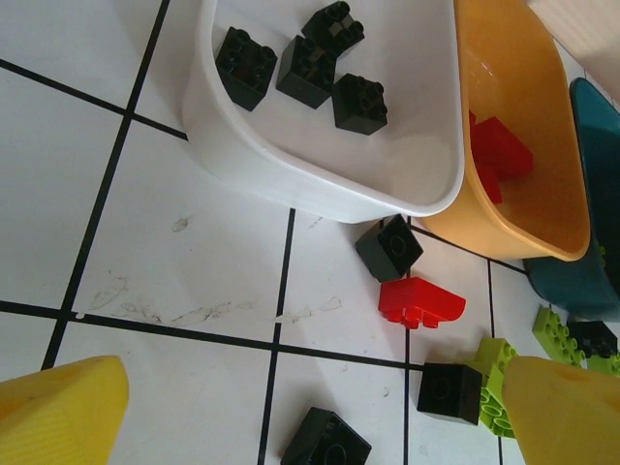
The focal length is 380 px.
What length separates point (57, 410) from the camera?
7.0 centimetres

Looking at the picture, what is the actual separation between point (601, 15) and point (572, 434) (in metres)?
0.695

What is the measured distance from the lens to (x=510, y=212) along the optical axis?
360 millimetres

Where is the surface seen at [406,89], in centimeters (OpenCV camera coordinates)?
(7.2, -10.7, 28.1)

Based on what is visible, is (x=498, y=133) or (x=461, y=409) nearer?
(x=461, y=409)

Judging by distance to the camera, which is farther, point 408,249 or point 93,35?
point 408,249

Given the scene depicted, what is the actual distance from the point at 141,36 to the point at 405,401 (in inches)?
10.43

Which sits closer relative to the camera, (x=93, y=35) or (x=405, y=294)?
(x=93, y=35)

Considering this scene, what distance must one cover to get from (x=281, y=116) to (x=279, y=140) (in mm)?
18

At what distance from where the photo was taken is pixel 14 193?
6.15 inches

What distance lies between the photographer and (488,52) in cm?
39.0

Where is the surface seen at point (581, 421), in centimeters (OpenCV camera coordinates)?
(4.9, 3.4, 6.8)

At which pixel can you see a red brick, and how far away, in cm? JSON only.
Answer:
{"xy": [419, 299], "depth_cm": 22.9}

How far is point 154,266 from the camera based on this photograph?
7.09 inches

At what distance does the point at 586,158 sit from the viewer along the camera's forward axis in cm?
47.6

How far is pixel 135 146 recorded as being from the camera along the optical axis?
0.188m

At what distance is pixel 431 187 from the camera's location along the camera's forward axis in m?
0.230

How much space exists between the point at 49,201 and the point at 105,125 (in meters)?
0.045
